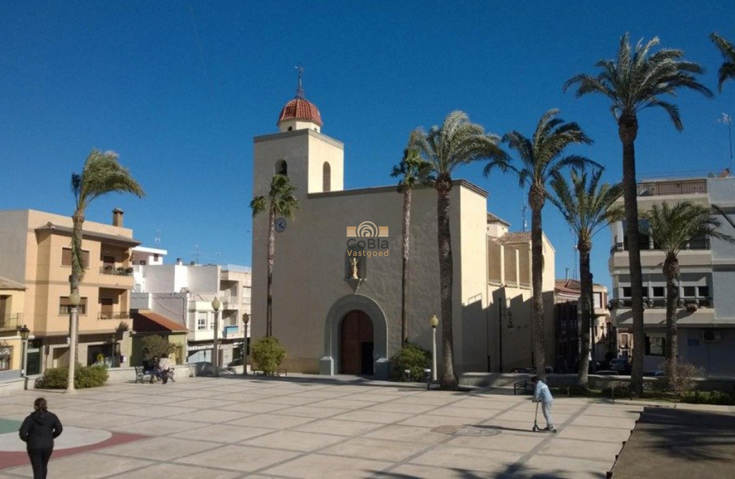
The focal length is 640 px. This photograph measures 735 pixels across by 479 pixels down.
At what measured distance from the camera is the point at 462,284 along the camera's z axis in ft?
106

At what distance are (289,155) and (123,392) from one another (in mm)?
17075

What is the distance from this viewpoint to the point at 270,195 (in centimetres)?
3653

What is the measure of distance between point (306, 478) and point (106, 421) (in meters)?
9.43

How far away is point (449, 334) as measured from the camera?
28031mm

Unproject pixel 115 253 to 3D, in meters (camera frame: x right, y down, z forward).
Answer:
(-17.66, 0.98, 44.81)

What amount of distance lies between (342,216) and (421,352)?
900 cm

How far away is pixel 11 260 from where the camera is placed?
37438 millimetres

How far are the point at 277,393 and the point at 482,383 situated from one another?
8.98 metres

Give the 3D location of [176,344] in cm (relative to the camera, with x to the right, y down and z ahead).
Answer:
(-1521, 832, 5078)

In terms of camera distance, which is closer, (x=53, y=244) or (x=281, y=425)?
(x=281, y=425)

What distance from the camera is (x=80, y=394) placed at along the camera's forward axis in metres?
25.1

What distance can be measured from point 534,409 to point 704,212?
12621 mm

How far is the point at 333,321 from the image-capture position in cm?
3534

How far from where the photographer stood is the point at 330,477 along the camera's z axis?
39.7ft

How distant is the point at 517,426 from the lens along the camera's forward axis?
1761 centimetres

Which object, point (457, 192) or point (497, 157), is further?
point (457, 192)

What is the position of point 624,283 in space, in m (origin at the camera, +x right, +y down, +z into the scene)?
(13.42, 2.31, 33.38)

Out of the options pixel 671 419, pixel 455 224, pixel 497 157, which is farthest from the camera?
pixel 455 224

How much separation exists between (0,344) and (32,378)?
26.3 feet

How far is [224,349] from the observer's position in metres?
61.5

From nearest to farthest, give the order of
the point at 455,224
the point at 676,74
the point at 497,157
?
1. the point at 676,74
2. the point at 497,157
3. the point at 455,224

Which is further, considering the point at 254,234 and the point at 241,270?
the point at 241,270
